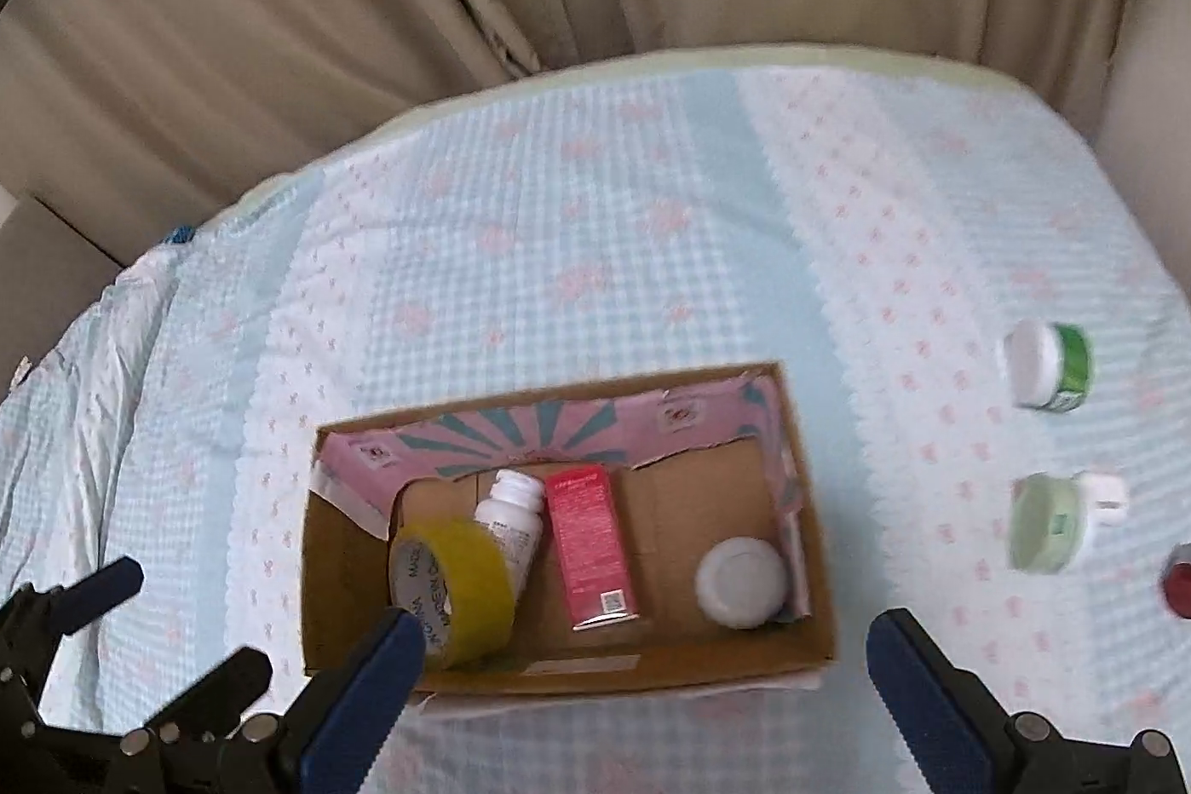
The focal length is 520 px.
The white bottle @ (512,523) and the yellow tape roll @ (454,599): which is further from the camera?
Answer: I think the white bottle.
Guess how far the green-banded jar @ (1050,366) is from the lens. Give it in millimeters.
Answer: Around 299 mm.
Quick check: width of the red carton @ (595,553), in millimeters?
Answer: About 45 mm across.
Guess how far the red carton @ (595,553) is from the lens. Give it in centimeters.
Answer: About 33 cm.
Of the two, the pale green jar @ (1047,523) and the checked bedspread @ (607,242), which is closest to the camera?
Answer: Closer: the pale green jar
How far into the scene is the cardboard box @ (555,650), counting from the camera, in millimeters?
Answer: 337 mm from the camera.
